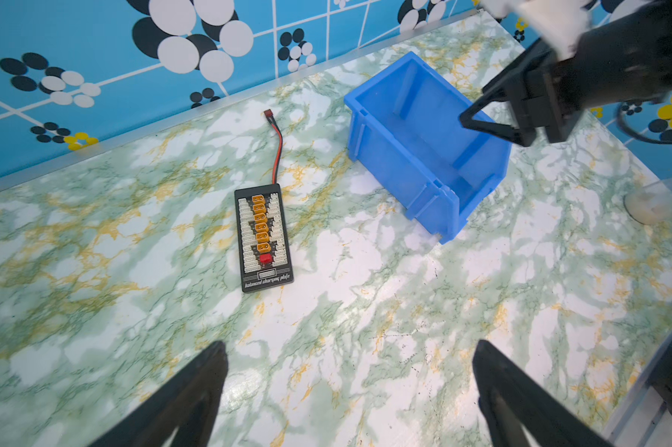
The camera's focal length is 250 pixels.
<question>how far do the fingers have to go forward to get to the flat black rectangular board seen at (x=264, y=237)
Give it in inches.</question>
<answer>around 9.6 in</answer>
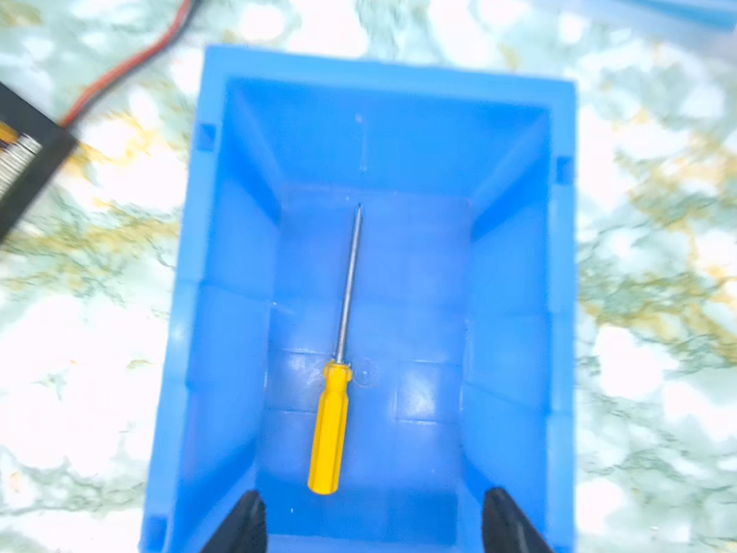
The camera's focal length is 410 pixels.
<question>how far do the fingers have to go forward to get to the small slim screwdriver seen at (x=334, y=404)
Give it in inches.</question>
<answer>around 4.7 in</answer>
